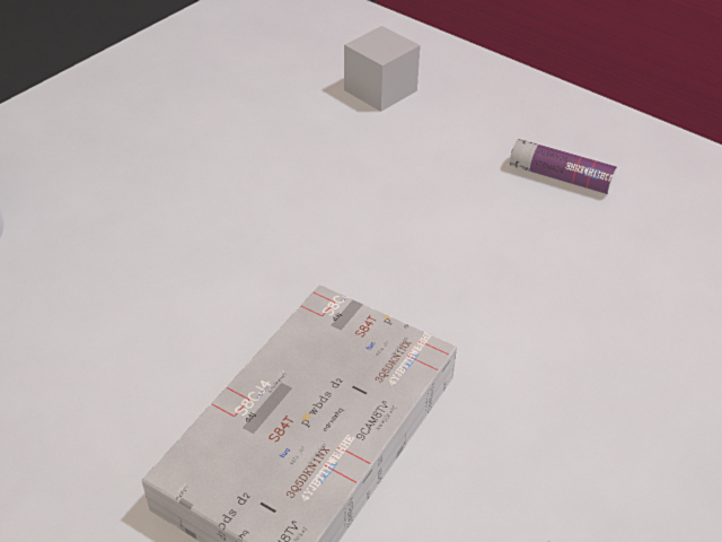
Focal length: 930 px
Is pixel x=47, y=323 located more distant from the camera compared to the battery @ x=563, y=166? Return a boolean.
Answer:
false
Camera-to-cube @ x=381, y=68 range?
Answer:
25.0 inches
Depth to pixel x=441, y=18, please.
Answer:
37.4 inches
So how far away from us is pixel x=626, y=269 in this picture?
Answer:
21.6 inches
dist the cube @ x=381, y=68 to the battery @ x=563, y=166?
Answer:
5.5 inches
Report the depth value at the box @ x=302, y=428.
Answer:
17.0 inches
